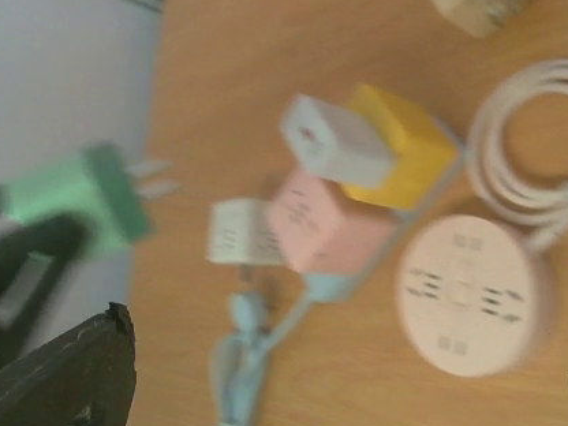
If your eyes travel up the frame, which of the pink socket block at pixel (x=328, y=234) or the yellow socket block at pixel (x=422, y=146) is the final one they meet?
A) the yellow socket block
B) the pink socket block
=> A)
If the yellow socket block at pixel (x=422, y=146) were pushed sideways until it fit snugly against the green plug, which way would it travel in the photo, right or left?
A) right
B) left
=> B)
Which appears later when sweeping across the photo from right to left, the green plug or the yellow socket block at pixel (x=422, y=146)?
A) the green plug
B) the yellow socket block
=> A)
